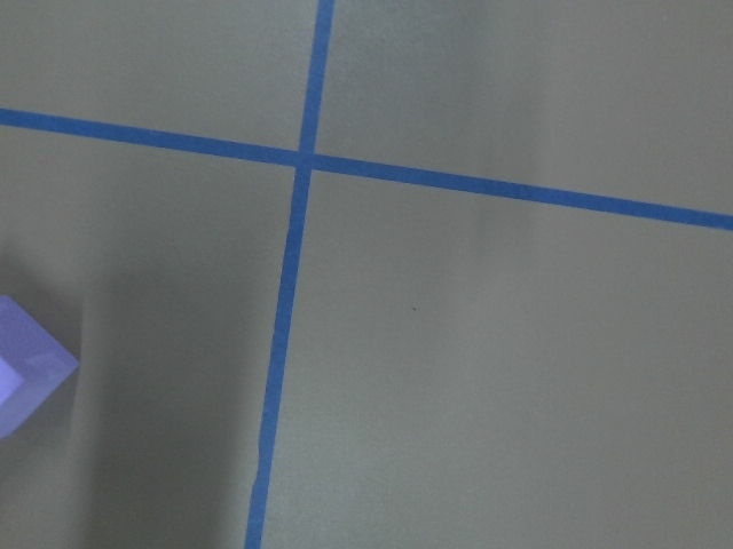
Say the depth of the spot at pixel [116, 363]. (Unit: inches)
About 12.9 in from the camera.

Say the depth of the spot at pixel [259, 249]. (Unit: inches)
About 13.0 in from the camera.

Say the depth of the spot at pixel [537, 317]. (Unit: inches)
About 13.4 in from the camera.

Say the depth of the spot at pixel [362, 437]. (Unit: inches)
About 13.2 in from the camera.

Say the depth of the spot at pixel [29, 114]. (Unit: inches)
About 12.7 in from the camera.

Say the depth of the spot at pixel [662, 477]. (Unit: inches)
About 13.6 in from the camera.

